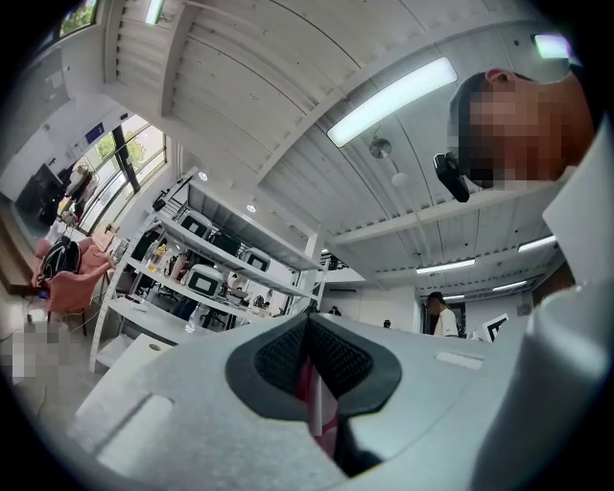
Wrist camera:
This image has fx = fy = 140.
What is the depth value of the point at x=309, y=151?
The depth is 169.1 cm.
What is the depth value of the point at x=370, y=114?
The depth is 87.0 cm.
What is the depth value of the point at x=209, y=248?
The depth is 111.2 cm.
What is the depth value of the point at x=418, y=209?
The depth is 186.5 cm.
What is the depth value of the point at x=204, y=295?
The depth is 107.1 cm.
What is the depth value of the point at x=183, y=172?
The depth is 526.6 cm.
